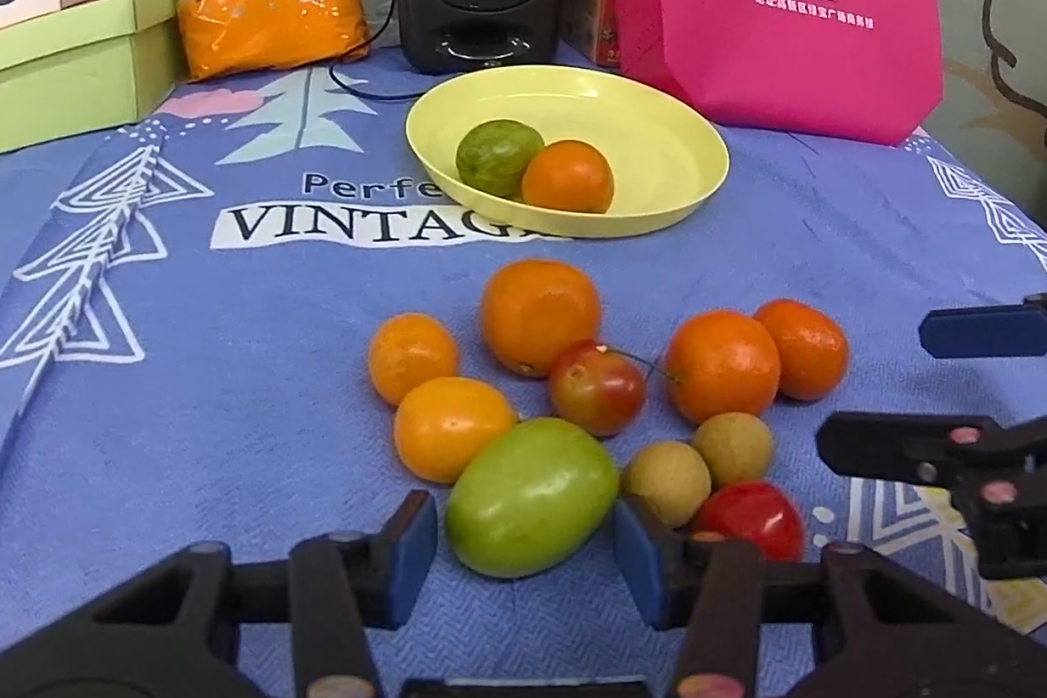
**Question:** Please say whether the orange at column 568, row 177 is narrow enough for gripper fingers that open to 1.8 centimeters. Answer in JSON.
**Answer:** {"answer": false}

**Question:** Moving the green box at column 14, row 92 toward the orange at column 568, row 177: is that a move to the left or to the right in this view? Answer in JSON.
**Answer:** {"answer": "right"}

**Question:** Determine whether the red-green apple is down or up from the orange at column 568, row 177 in the image. Answer in JSON.
**Answer:** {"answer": "down"}

**Question:** Can you tell me if the large green fruit at column 531, row 495 is narrow enough for a gripper that opens to 3 centimeters? Answer in JSON.
**Answer:** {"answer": false}

